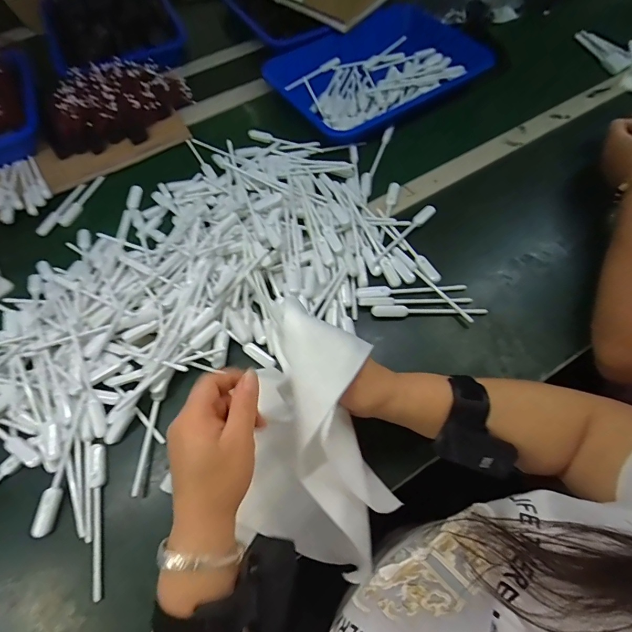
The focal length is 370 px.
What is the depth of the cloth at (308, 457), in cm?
35.1
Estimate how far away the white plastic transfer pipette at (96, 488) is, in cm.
37.8
